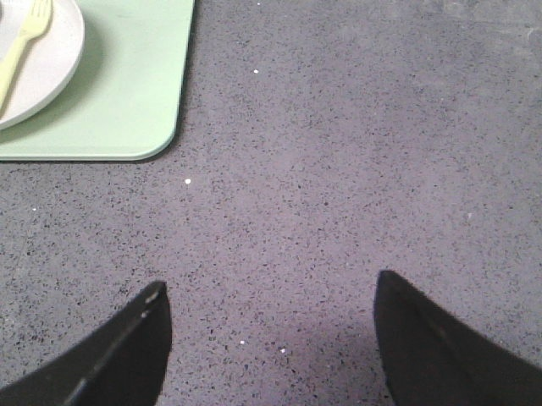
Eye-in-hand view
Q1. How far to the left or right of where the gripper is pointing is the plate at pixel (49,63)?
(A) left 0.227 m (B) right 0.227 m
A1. A

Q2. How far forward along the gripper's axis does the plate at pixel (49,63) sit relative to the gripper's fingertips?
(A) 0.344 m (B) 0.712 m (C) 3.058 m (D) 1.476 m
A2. A

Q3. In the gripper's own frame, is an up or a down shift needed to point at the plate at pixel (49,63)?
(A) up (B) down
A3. A

